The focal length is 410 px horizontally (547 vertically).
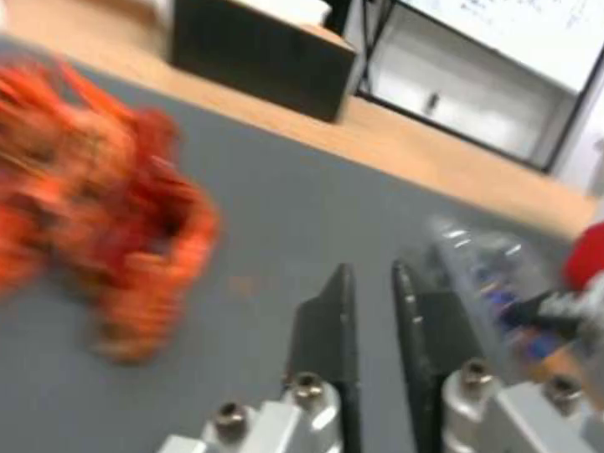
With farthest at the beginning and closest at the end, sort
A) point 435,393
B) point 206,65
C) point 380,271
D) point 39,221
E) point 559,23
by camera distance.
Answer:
point 559,23
point 206,65
point 380,271
point 39,221
point 435,393

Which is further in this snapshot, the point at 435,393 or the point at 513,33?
the point at 513,33

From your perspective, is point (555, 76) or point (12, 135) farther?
point (555, 76)

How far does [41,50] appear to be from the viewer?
410mm

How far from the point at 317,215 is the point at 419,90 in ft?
9.17

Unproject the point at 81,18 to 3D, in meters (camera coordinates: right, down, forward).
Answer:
(-0.253, -0.179, 0.506)

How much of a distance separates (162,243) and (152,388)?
0.08 m

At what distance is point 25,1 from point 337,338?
52.8 centimetres

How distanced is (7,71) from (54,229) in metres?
0.13

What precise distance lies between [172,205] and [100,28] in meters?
0.33

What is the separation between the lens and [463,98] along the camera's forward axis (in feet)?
9.81

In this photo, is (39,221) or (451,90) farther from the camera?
(451,90)

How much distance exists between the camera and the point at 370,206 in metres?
0.42

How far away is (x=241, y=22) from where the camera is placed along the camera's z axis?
0.50 m

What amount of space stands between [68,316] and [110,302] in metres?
0.02

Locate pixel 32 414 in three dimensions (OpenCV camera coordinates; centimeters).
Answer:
(-10.9, 5.7, 17.2)

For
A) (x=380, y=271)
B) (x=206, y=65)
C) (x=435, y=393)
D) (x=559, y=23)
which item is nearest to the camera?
(x=435, y=393)

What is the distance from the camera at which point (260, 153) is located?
42.0 cm

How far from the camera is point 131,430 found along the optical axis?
17.9cm

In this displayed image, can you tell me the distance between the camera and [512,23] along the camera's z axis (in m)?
2.58

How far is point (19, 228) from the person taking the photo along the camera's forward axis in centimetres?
21.9

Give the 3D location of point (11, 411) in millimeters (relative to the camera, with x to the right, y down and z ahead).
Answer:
(-116, 56, 170)

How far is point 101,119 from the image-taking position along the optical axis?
0.29 metres
